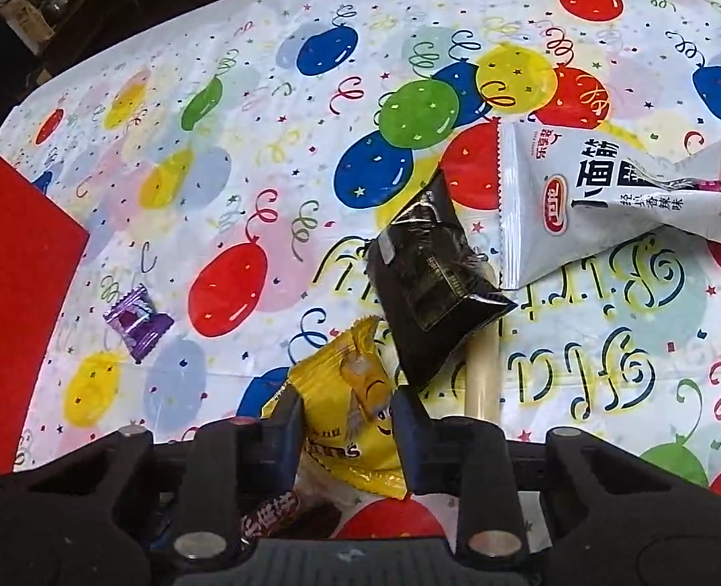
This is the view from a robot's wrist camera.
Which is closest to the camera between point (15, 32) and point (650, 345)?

Point (650, 345)

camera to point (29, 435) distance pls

About 238 millimeters

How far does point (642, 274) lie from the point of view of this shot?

About 171 millimeters

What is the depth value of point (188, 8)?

About 2173 millimeters

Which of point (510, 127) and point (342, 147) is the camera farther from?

Point (342, 147)

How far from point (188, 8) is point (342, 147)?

About 2518 millimeters

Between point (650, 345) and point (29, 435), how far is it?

About 313 millimeters

